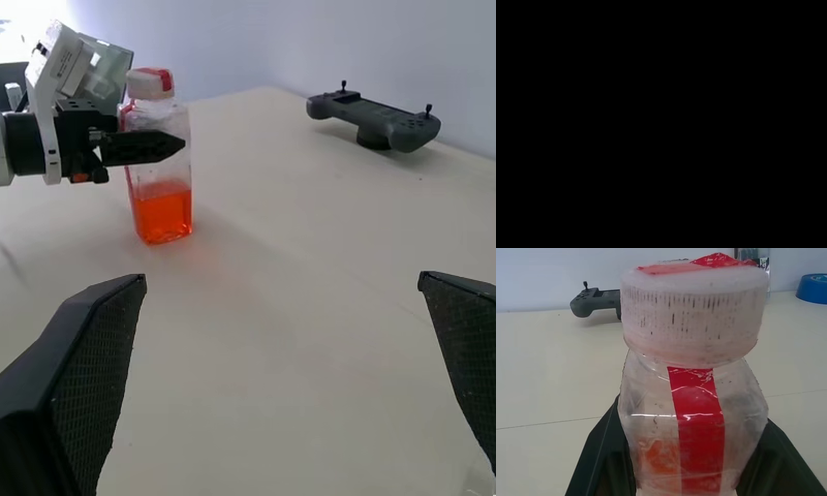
measured distance the pinkish-white cap at (695, 305) to the red strip at (697, 427): 34 mm
the pinkish-white cap at (695, 305) camera distance: 59 mm
the red strip at (697, 427) z-depth: 54 mm
depth of the spot at (710, 483): 63 mm
distance from the spot at (688, 455) to the spot at (756, 471): 23 mm
depth at the spot at (716, 434): 55 mm
